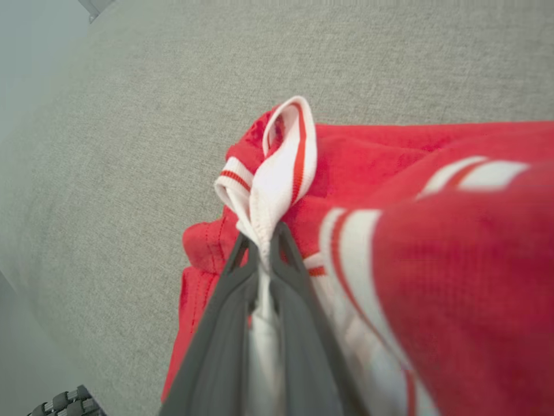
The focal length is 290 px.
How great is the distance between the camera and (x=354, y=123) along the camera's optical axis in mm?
162

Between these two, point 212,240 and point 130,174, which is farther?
point 130,174

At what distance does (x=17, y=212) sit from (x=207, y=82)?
0.844ft

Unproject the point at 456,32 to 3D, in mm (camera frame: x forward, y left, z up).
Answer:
(160, -99, 97)

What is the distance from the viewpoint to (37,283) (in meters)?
0.23

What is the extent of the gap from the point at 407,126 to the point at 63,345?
0.27 metres

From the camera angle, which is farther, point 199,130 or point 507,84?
point 199,130

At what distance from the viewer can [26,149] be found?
0.32 metres

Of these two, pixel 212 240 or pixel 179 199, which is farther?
pixel 179 199

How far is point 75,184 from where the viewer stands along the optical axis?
24.7 cm

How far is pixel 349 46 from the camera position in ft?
0.61

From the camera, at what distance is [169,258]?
0.18 m

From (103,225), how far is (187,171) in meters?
0.09

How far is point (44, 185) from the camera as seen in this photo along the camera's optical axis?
27.2cm

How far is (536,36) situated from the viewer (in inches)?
5.55

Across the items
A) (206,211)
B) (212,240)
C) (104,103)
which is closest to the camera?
(212,240)

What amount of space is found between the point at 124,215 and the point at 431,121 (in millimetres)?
208

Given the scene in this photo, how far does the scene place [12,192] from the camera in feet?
0.99

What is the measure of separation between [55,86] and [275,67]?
13.92 inches

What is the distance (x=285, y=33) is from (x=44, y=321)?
30.3cm

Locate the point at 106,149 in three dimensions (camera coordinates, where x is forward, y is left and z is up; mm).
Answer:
(247, 157, 54)

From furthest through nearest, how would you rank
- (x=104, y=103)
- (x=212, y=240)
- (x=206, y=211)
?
(x=104, y=103) > (x=206, y=211) > (x=212, y=240)

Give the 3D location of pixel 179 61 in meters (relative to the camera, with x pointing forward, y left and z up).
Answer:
(0.259, 0.092, 0.138)
